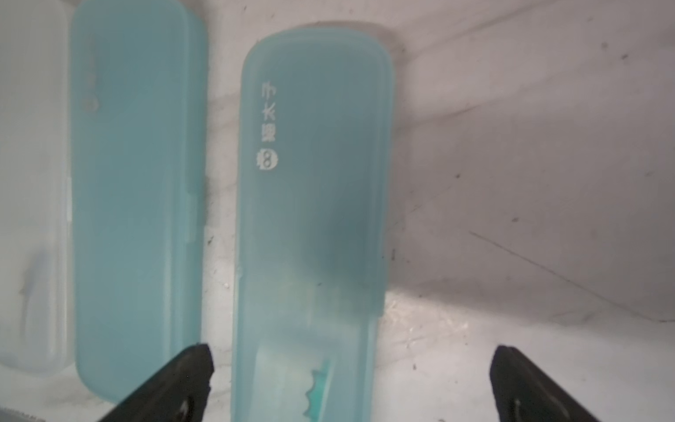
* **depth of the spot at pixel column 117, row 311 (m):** 0.18
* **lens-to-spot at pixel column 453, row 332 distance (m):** 0.15
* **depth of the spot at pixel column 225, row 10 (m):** 0.16
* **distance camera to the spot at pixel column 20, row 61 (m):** 0.20
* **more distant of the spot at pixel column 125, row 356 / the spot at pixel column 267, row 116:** spot at pixel column 125, row 356
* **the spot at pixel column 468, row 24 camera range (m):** 0.13
